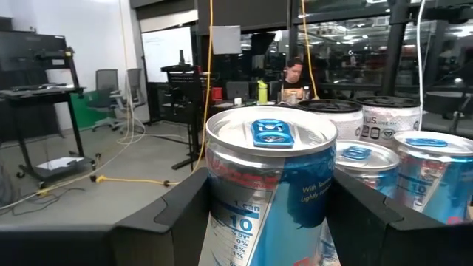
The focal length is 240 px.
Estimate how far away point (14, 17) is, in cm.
325.6
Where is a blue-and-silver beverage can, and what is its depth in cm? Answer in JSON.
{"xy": [365, 159], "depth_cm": 15.2}
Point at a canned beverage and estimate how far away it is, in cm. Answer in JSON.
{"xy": [270, 151], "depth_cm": 7.6}
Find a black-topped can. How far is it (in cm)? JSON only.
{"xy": [342, 111], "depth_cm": 18.9}
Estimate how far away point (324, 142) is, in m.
0.081
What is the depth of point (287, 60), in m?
3.369
